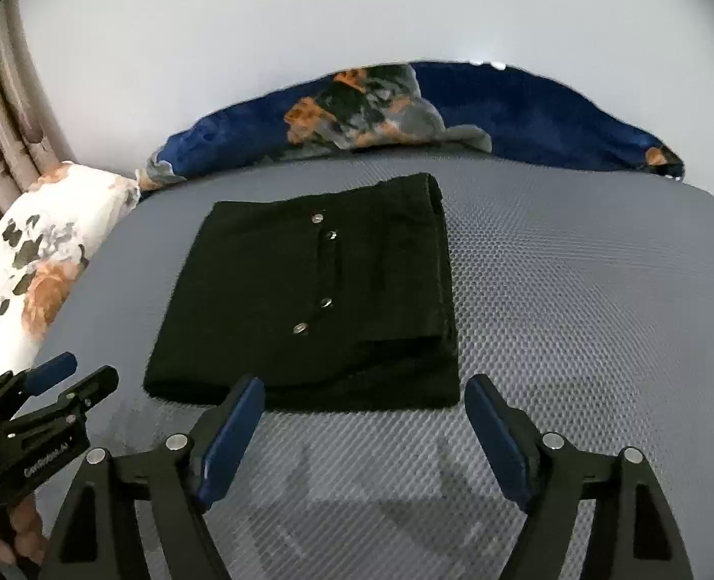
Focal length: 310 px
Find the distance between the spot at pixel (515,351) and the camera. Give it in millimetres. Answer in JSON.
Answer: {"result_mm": 202}
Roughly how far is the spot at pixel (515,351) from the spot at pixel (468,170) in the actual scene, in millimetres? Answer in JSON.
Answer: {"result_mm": 247}
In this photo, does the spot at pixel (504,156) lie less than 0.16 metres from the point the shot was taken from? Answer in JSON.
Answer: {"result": false}
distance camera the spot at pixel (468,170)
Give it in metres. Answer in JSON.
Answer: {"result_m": 0.353}
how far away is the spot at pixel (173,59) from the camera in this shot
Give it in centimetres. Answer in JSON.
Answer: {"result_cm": 40.6}
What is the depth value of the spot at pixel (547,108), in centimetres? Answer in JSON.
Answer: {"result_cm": 30.4}
